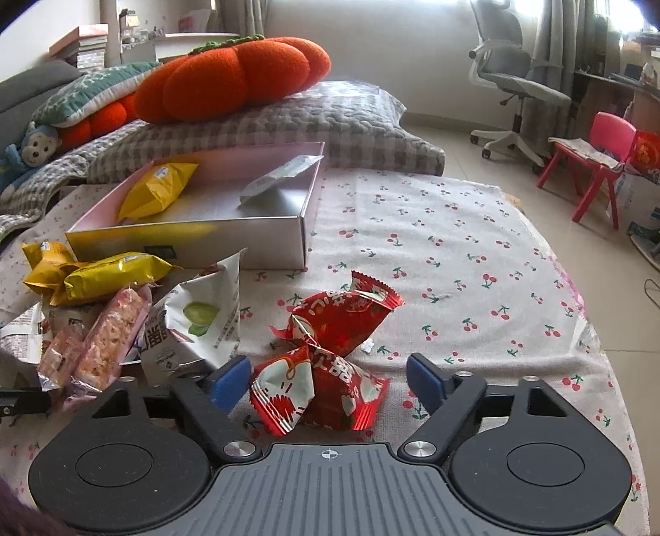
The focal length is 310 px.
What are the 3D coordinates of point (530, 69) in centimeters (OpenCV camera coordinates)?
(126.2, -136.8, 127.4)

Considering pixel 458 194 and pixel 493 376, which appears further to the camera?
pixel 458 194

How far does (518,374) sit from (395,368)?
0.259 feet

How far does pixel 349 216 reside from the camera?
30.1 centimetres

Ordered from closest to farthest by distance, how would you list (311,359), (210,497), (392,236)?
(210,497)
(311,359)
(392,236)

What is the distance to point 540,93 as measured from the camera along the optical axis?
1.047m

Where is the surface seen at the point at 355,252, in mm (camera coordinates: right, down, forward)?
(20, -27, 255)

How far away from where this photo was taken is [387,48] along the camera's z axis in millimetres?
1616

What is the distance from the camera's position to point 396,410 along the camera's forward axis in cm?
15.0

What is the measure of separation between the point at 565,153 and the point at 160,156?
1466 millimetres

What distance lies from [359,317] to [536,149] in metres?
2.029

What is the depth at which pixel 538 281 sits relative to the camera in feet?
0.737

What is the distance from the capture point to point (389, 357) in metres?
0.176

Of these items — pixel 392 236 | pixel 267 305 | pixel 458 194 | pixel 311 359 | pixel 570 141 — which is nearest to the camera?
pixel 311 359

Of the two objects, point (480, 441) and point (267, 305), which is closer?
point (480, 441)

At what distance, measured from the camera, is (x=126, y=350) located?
0.151 m

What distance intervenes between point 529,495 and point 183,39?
183.1cm

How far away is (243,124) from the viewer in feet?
1.341

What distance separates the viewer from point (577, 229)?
2.991ft

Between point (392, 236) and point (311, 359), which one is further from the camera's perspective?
point (392, 236)

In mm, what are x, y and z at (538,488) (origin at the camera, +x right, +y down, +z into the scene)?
(38, 37, 37)

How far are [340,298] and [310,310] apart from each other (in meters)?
0.017
